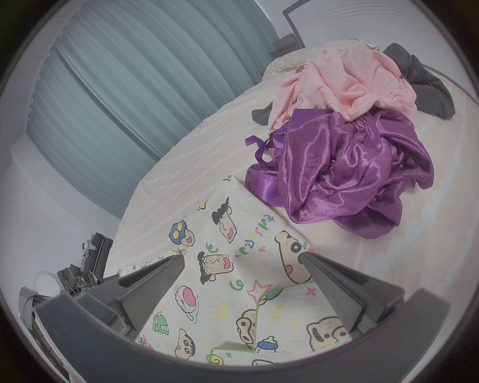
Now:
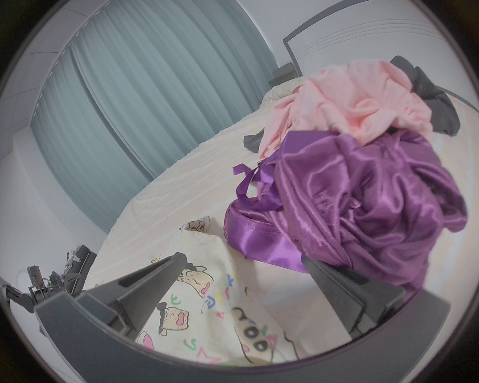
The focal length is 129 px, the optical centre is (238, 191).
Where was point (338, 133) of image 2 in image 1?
[332, 111]
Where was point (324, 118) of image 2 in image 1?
[322, 99]
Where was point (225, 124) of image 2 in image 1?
[227, 98]
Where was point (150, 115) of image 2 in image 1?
[150, 96]
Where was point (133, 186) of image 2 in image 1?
[140, 168]
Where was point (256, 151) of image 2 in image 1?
[265, 124]
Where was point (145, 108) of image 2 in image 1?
[144, 89]
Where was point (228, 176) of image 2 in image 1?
[241, 147]
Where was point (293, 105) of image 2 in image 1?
[297, 84]
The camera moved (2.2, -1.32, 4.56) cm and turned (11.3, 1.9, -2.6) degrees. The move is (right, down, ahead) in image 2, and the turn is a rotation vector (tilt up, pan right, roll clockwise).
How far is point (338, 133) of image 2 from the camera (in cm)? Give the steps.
In image 1: (332, 111)
Lens distortion: too large to triangulate
Depth ~ 8.9 cm
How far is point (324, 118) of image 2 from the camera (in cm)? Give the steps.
In image 1: (322, 99)
Lens distortion: too large to triangulate
Depth ~ 10.1 cm
